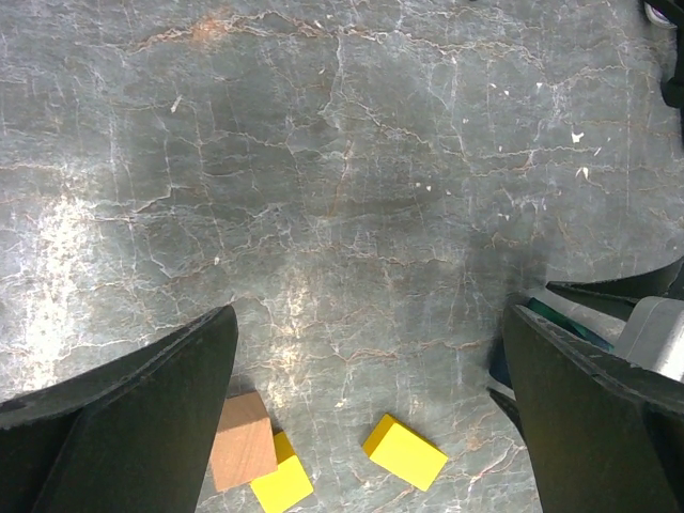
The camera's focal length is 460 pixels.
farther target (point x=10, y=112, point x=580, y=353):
Point x=10, y=112.
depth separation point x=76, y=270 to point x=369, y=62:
3 cm.
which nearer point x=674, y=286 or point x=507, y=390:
Point x=674, y=286.
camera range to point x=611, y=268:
33 cm.
